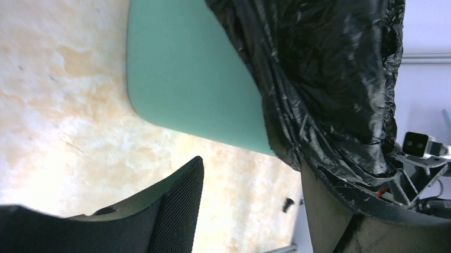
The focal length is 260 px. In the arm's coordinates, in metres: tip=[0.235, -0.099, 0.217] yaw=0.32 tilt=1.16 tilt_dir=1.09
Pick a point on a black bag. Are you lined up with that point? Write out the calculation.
Black bag: pixel (315, 36)
Where the gripper would land if lowered straight down: (76, 129)
Error right in the picture ~ 0.028 m
Error up in the picture ~ 0.073 m
Picture right, in the arm's axes = (cos(yaw), sin(yaw)) = (cos(0.32), sin(0.32)) = (0.949, 0.315)
Picture up, in the arm's axes = (-sin(yaw), cos(yaw)) = (-0.315, 0.949)
Move = error right * picture right + error up * picture up = 0.028 * (0.949, 0.315) + 0.073 * (-0.315, 0.949) = (0.004, 0.078) m
Goal = tip + move = (0.235, -0.099) + (0.004, 0.078) = (0.239, -0.021) m
Distance to move = sqrt(0.004**2 + 0.078**2) = 0.078 m
Lined up (within 0.02 m)? 0.078 >= 0.02, so no
